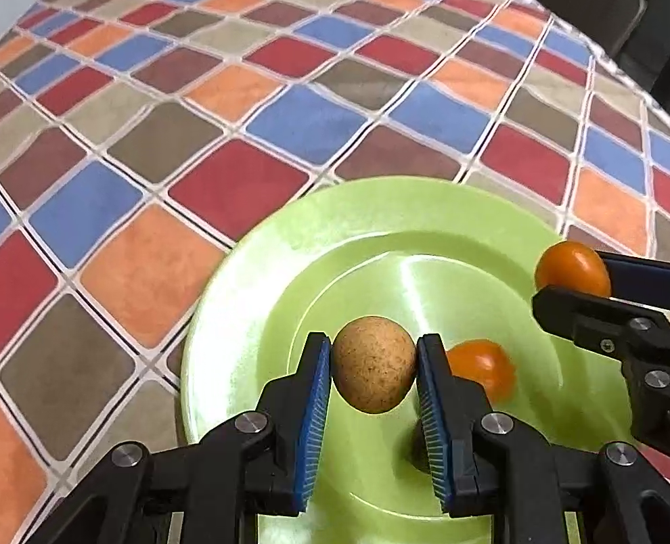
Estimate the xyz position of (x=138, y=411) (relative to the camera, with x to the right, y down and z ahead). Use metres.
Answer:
(-0.092, 0.065, 0.171)

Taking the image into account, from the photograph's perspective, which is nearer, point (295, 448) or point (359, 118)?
point (295, 448)

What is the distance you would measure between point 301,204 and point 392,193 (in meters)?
0.051

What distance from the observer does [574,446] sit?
0.525 ft

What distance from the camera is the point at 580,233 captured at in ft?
0.811

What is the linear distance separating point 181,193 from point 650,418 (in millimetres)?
253

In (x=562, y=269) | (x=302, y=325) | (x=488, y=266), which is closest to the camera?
(x=562, y=269)

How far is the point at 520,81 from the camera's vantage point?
0.354 m

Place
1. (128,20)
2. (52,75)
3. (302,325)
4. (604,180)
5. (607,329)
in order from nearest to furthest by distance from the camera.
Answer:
(607,329)
(302,325)
(604,180)
(52,75)
(128,20)

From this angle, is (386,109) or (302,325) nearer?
(302,325)

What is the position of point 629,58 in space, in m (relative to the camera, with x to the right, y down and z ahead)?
(1.137, -0.819, 1.159)

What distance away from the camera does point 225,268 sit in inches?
7.48

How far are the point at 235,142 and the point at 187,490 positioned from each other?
9.62 inches

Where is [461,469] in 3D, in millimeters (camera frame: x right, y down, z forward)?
(22, 36, 67)

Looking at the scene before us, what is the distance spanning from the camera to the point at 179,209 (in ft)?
0.772

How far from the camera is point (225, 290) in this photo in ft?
0.609

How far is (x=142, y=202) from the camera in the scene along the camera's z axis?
0.776 ft

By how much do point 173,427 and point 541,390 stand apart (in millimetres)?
173

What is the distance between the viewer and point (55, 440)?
156mm

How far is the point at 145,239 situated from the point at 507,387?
20.4 centimetres

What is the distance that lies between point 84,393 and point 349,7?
46.6cm

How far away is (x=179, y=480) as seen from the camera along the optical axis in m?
0.068
